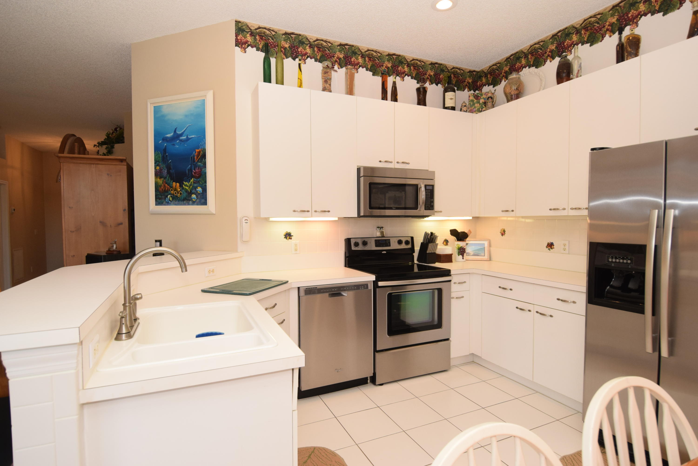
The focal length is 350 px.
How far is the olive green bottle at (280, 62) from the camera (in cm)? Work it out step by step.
Opposite edges: (279, 40), (279, 84)
Real size ≈ 35.4 cm
Apparent size = 84 - 40 = 44 px
Distance from the camera = focal length × real size / apparent size = 350 × 35.4 / 44 = 281.6 cm
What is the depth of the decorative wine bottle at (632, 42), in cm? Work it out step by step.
Opposite edges: (631, 27), (633, 57)
Real size ≈ 20.8 cm
Apparent size = √((633 - 631)² + (57 - 27)²) = 30 px
Distance from the camera = focal length × real size / apparent size = 350 × 20.8 / 30 = 242.7 cm
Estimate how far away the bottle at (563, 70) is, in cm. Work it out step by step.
Opposite edges: (564, 53), (563, 82)
Real size ≈ 24.1 cm
Apparent size = √((564 - 563)² + (82 - 53)²) = 29 px
Distance from the camera = focal length × real size / apparent size = 350 × 24.1 / 29 = 290.9 cm
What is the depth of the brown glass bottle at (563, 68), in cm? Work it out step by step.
Opposite edges: (564, 53), (563, 82)
Real size ≈ 24.1 cm
Apparent size = √((564 - 563)² + (82 - 53)²) = 29 px
Distance from the camera = focal length × real size / apparent size = 350 × 24.1 / 29 = 290.9 cm
